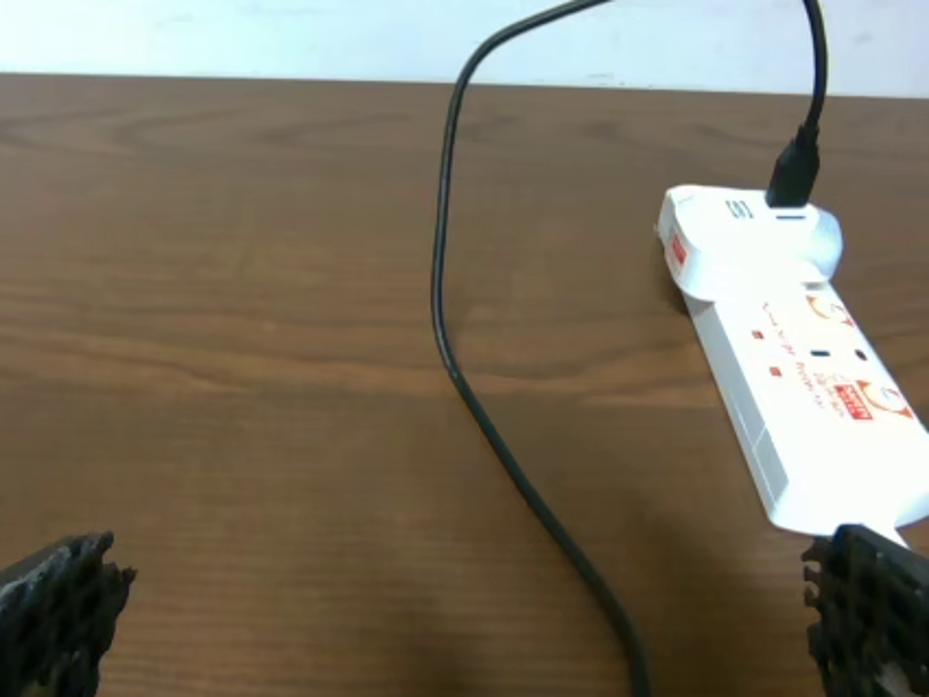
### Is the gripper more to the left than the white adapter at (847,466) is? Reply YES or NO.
YES

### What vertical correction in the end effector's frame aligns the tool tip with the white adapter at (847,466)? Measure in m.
It's 0.064 m down in the gripper's frame.

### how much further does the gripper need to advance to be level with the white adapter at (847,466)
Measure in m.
The white adapter at (847,466): 0.126 m.

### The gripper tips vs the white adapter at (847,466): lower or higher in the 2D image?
In the 2D image, the gripper tips appear lower than the white adapter at (847,466).

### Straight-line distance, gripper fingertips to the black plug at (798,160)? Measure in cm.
Estimated at 27.5 cm.

